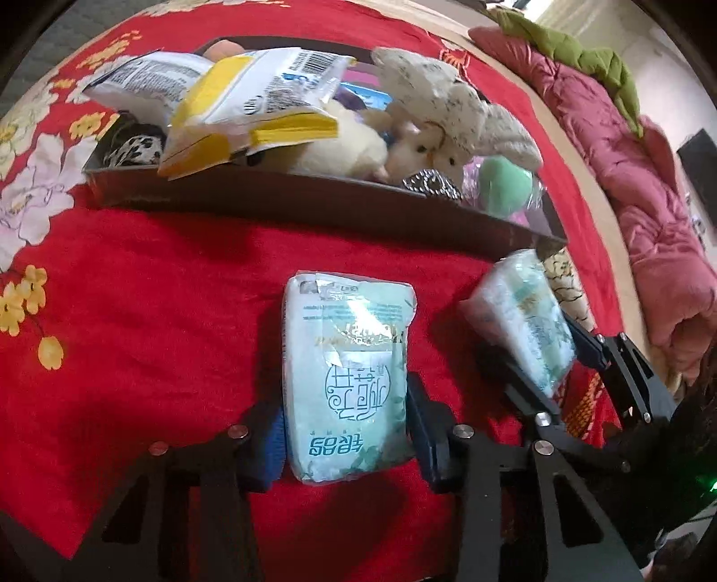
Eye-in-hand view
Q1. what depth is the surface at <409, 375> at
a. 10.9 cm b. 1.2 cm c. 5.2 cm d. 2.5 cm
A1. a

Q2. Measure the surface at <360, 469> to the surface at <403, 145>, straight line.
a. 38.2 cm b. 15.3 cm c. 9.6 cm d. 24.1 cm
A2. b

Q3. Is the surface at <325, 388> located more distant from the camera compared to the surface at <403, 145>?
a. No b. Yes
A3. a

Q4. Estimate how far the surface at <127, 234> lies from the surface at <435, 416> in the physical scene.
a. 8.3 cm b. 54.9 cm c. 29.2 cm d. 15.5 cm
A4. d

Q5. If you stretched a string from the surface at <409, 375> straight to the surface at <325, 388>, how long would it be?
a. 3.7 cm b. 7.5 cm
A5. a

